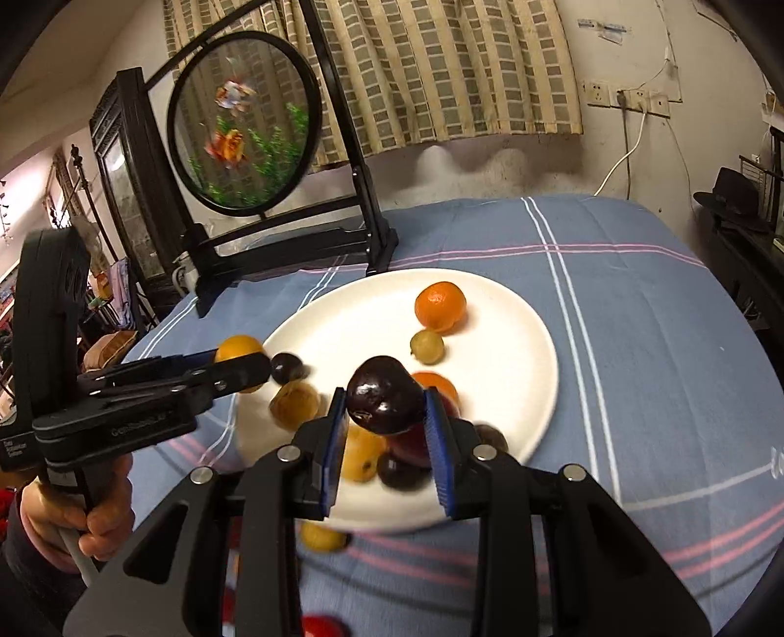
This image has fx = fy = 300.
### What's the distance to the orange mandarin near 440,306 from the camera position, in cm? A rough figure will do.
It's about 25cm away.

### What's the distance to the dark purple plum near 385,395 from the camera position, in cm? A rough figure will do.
It's about 11cm away.

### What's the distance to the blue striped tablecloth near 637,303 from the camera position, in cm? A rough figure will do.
It's about 21cm away.

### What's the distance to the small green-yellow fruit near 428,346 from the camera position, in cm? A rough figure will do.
It's about 24cm away.

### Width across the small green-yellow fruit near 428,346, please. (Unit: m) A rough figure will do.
I'd say 0.03m.

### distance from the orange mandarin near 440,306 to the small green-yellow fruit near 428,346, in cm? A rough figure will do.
The distance is about 4cm.

